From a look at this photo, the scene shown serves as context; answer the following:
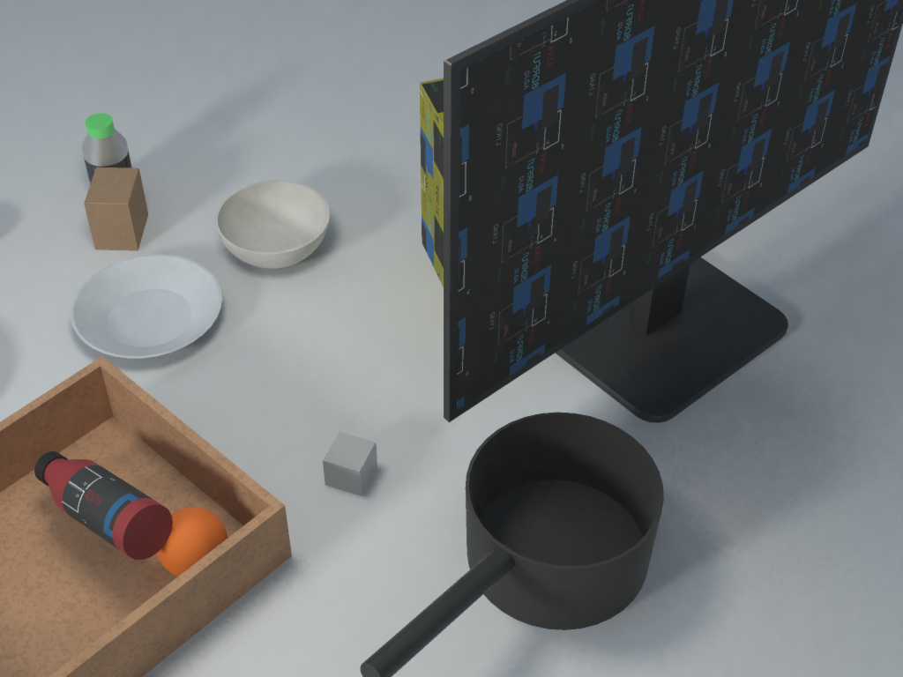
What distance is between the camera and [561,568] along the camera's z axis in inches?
43.51

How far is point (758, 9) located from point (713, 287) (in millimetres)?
365

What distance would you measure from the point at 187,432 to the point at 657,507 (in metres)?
0.426

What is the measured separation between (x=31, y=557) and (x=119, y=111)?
676 millimetres

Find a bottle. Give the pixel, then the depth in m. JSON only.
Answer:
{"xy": [106, 504], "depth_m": 1.150}

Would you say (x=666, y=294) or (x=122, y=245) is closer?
(x=666, y=294)

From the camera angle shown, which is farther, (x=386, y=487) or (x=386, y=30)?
(x=386, y=30)

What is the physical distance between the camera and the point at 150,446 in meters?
1.310

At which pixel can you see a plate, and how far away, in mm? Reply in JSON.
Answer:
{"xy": [145, 306], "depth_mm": 1446}

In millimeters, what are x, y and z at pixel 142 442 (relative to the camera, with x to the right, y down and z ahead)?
(-300, 101, 1315)

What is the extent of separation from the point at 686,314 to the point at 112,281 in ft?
2.014

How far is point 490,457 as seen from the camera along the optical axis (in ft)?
3.997

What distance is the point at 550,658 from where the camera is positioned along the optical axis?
1.155 metres

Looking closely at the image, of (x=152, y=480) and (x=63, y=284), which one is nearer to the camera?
(x=152, y=480)

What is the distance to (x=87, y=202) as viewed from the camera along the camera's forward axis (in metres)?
1.466

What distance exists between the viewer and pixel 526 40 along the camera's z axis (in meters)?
0.985

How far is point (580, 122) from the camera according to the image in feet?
3.580

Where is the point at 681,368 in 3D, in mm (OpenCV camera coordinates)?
(233, 31, 1378)

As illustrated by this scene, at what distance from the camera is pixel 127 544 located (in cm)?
113.5
